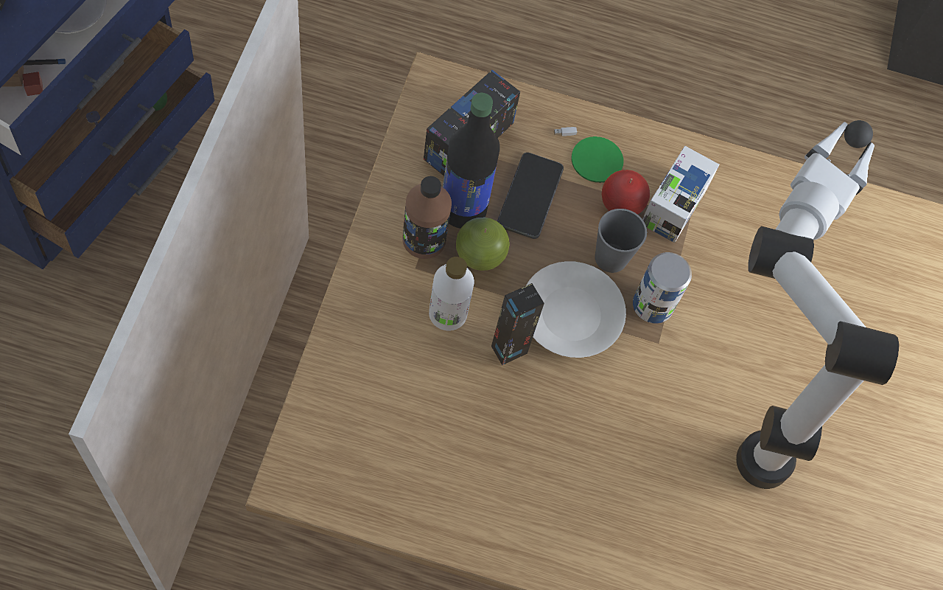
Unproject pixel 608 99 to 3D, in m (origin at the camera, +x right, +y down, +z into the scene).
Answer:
(0.340, -0.487, 3.170)

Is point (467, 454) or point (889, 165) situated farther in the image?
point (889, 165)

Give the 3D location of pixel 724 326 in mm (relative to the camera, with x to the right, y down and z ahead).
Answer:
(398, 49, 2002)

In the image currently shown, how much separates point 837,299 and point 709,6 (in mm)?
1907

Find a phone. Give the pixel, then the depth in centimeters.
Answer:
[530, 195], 206.3 centimeters

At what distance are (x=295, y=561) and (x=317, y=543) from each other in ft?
0.187

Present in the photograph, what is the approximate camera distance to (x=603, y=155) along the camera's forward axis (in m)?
2.114

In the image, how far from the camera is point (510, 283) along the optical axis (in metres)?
1.999

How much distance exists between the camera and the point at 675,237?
80.48 inches

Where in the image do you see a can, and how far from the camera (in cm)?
(661, 287), 188.5 cm

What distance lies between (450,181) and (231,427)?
0.997 meters

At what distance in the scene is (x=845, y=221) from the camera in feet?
6.913

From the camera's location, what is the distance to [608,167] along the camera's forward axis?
82.91 inches

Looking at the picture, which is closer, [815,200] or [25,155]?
[815,200]

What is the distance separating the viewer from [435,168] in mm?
2074

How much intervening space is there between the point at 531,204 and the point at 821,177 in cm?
49.4

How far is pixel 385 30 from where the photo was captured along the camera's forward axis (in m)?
3.198

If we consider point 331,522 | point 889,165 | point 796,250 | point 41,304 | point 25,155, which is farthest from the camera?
point 889,165

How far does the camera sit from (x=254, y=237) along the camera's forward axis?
2.369 m
